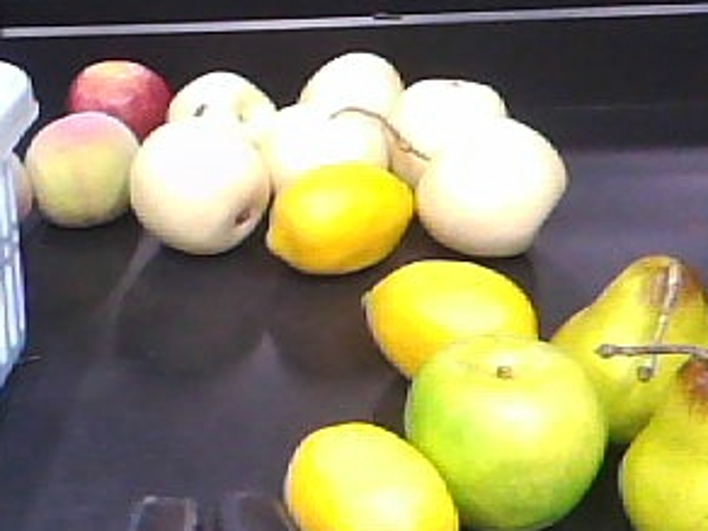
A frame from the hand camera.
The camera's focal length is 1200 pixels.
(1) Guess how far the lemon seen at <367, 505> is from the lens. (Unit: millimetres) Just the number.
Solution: 458
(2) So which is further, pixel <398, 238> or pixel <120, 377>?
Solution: pixel <398, 238>
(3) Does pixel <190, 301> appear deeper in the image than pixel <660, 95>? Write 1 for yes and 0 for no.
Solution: 0
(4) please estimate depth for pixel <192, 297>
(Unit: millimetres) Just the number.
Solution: 698
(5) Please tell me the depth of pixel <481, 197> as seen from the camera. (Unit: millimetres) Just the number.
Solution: 697
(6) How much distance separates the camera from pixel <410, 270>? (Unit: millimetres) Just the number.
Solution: 608
